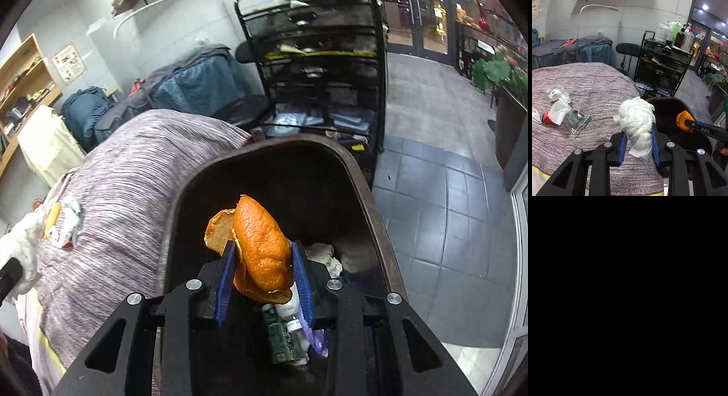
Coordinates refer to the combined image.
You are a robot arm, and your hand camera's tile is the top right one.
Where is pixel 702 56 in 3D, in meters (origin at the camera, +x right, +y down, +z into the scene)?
(2.796, -1.685, 2.974)

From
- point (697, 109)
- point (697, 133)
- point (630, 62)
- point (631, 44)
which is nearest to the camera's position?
point (697, 133)

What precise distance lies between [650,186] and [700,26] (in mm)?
4560

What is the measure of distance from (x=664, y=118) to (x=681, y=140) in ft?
0.432

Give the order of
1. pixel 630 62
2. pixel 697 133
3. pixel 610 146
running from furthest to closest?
pixel 630 62
pixel 697 133
pixel 610 146

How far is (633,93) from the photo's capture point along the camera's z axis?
0.298 meters

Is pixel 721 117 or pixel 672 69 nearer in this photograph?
pixel 672 69

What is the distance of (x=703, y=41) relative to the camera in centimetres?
273.5

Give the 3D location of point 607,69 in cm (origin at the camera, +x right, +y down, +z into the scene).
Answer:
(-8.9, -11.1, 37.5)

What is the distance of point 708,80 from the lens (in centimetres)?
148.9

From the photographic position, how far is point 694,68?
344.1cm

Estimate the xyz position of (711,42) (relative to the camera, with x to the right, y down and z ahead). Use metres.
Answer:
(3.093, -2.232, 2.538)

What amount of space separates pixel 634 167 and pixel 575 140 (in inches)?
5.48

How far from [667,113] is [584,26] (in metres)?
1.607

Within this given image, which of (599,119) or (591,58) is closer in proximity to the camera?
(599,119)

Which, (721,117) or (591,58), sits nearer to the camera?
(591,58)

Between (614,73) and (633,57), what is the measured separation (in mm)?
775

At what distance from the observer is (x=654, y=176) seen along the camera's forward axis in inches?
5.18

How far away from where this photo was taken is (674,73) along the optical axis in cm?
65.1

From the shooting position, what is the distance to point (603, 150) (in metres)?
0.070

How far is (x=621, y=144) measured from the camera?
8.2 cm

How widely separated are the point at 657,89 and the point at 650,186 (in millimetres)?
712

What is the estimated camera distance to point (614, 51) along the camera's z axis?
121.8 centimetres
